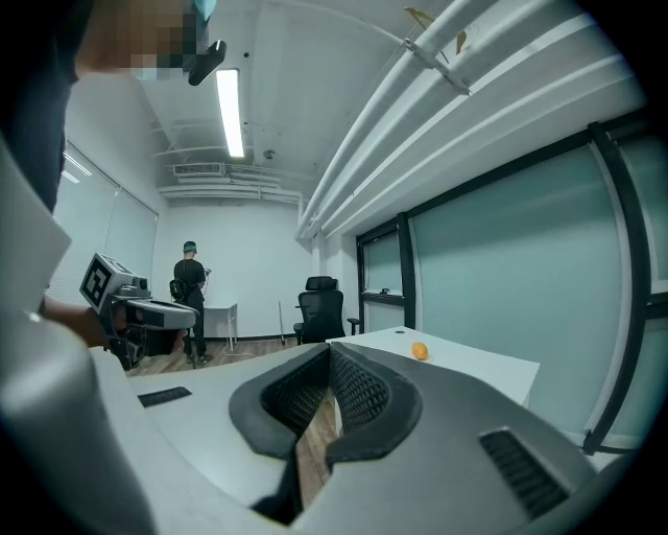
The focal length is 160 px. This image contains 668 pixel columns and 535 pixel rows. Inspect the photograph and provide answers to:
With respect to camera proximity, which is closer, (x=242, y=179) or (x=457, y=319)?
(x=457, y=319)

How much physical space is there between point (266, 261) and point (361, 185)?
2283mm

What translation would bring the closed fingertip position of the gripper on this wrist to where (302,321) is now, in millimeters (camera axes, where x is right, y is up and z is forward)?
(-625, -1097, 2985)

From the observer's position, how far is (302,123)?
1.799m

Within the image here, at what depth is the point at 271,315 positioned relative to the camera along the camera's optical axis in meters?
2.881

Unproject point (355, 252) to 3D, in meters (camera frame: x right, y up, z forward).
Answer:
(0.344, 0.197, 2.403)

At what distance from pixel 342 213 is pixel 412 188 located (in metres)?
1.136

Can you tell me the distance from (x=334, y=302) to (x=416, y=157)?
64.75 inches

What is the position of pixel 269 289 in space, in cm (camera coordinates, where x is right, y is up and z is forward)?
(-123.2, -48.4, 292.9)

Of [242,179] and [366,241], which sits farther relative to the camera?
[242,179]

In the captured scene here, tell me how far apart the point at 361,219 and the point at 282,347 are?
7.872ft

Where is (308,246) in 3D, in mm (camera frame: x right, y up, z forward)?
(-526, 407, 3324)

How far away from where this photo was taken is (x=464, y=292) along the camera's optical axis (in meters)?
1.005

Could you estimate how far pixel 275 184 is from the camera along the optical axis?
2.681m

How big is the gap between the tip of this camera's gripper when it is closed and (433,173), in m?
1.245

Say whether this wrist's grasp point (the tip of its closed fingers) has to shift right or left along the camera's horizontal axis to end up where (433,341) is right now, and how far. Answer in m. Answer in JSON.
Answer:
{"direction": "right", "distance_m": 0.598}

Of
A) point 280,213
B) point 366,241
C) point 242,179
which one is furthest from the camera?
point 280,213

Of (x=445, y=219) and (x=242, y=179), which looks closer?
(x=445, y=219)

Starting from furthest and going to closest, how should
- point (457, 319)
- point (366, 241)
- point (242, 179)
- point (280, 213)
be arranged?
point (280, 213), point (242, 179), point (366, 241), point (457, 319)

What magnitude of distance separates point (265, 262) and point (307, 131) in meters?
2.409

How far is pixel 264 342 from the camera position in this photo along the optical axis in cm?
265.5

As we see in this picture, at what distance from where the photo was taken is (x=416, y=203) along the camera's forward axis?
1.312 m

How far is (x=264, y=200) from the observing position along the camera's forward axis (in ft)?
10.101

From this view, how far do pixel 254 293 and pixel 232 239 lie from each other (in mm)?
1127

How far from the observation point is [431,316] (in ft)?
4.258

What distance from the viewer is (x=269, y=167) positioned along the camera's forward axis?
2649mm

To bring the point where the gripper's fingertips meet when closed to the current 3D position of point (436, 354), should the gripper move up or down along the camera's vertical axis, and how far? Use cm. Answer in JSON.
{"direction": "down", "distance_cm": 38.3}
